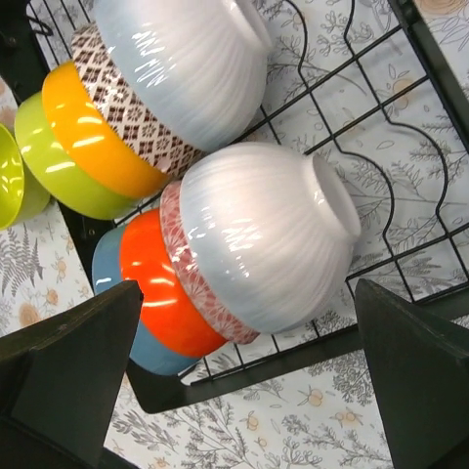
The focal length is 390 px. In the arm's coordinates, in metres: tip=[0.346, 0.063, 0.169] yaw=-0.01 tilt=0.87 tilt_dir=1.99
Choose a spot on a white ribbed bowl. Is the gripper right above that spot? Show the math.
White ribbed bowl: pixel (271, 219)
Spot straight below the gripper: (284, 271)
Offset right in the image ≈ -0.006 m
Offset up in the image ≈ 0.025 m
Image right, in the arm's axes = (cos(yaw), sin(yaw)) = (cos(-0.01), sin(-0.01)) = (1.000, -0.010)
Image up, in the arm's axes = (-sin(yaw), cos(yaw)) = (0.010, 1.000)
Move = offset right × image right + offset up × image up = -0.006 × (1.000, -0.010) + 0.025 × (0.010, 1.000) = (-0.006, 0.025) m
Target = tip + move = (0.346, 0.063) + (-0.006, 0.025) = (0.340, 0.088) m
Length of the move = √((-0.006)² + 0.025²) = 0.026 m
Lined up (within 0.02 m)? 0.026 ≥ 0.02, so no
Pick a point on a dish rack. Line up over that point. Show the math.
Dish rack: pixel (21, 33)
Spot straight below the gripper: (284, 271)
Offset right in the image ≈ -0.293 m
Offset up in the image ≈ 0.189 m
Image right, in the arm's axes = (cos(yaw), sin(yaw)) = (cos(-0.01), sin(-0.01)) = (1.000, -0.010)
Image up, in the arm's axes = (-sin(yaw), cos(yaw)) = (0.010, 1.000)
Move = offset right × image right + offset up × image up = -0.293 × (1.000, -0.010) + 0.189 × (0.010, 1.000) = (-0.291, 0.192) m
Target = tip + move = (0.346, 0.063) + (-0.291, 0.192) = (0.055, 0.255) m
Length of the move = √((-0.291)² + 0.192²) = 0.349 m
Lined up already (within 0.02 m)? 0.349 ≥ 0.02, so no
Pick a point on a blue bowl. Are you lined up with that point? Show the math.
Blue bowl: pixel (106, 264)
Spot straight below the gripper: (284, 271)
Offset right in the image ≈ -0.120 m
Offset up in the image ≈ -0.006 m
Image right, in the arm's axes = (cos(yaw), sin(yaw)) = (cos(-0.01), sin(-0.01)) = (1.000, -0.010)
Image up, in the arm's axes = (-sin(yaw), cos(yaw)) = (0.010, 1.000)
Move = offset right × image right + offset up × image up = -0.120 × (1.000, -0.010) + (-0.006) × (0.010, 1.000) = (-0.120, -0.005) m
Target = tip + move = (0.346, 0.063) + (-0.120, -0.005) = (0.226, 0.058) m
Length of the move = √((-0.120)² + (-0.005)²) = 0.120 m
Lined up (within 0.02 m)? 0.120 ≥ 0.02, so no
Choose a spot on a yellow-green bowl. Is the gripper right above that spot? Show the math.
Yellow-green bowl: pixel (3, 195)
Spot straight below the gripper: (284, 271)
Offset right in the image ≈ -0.375 m
Offset up in the image ≈ 0.038 m
Image right, in the arm's axes = (cos(yaw), sin(yaw)) = (cos(-0.01), sin(-0.01)) = (1.000, -0.010)
Image up, in the arm's axes = (-sin(yaw), cos(yaw)) = (0.010, 1.000)
Move = offset right × image right + offset up × image up = -0.375 × (1.000, -0.010) + 0.038 × (0.010, 1.000) = (-0.375, 0.042) m
Target = tip + move = (0.346, 0.063) + (-0.375, 0.042) = (-0.029, 0.105) m
Length of the move = √((-0.375)² + 0.042²) = 0.377 m
Lined up (within 0.02 m)? 0.377 ≥ 0.02, so no
